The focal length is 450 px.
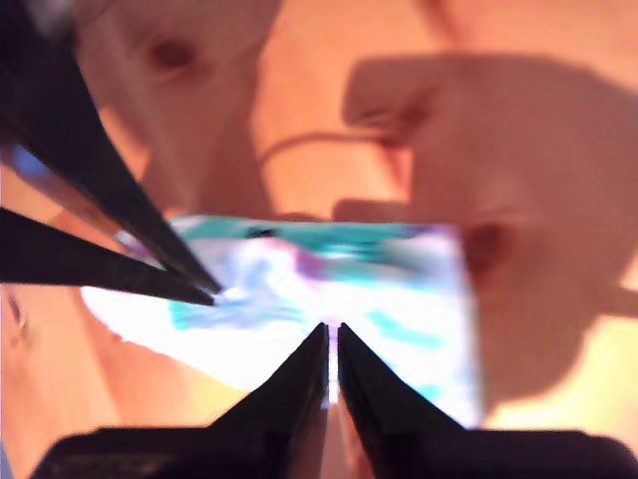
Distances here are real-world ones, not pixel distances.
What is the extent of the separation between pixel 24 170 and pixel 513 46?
0.195m

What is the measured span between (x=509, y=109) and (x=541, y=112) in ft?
0.042

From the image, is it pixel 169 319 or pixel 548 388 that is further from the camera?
pixel 169 319

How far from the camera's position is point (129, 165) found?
25.9 centimetres

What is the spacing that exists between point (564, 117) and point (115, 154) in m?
0.174

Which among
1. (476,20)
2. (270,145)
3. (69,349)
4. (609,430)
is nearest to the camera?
(609,430)

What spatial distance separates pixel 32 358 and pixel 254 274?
16.3cm

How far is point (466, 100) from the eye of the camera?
203 mm

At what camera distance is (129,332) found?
0.832ft

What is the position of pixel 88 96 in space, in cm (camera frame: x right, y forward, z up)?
(-6.8, 13.0, 4.1)

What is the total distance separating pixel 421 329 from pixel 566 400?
0.064 m

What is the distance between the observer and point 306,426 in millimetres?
87

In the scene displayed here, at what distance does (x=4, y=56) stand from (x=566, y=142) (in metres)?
0.198

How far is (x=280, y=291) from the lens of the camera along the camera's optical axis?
0.220m

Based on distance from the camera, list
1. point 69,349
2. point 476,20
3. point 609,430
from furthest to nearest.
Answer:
point 69,349 > point 476,20 > point 609,430

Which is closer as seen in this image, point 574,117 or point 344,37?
point 574,117

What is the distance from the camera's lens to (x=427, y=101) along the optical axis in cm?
20.8

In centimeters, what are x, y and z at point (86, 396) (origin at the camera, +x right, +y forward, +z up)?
(-13.8, 26.4, -9.1)

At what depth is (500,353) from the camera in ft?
0.641

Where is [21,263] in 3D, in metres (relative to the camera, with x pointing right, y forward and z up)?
(-0.083, 0.125, -0.007)

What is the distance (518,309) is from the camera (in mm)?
194

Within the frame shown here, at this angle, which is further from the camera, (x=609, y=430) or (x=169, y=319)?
(x=169, y=319)

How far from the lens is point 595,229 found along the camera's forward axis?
0.186 meters
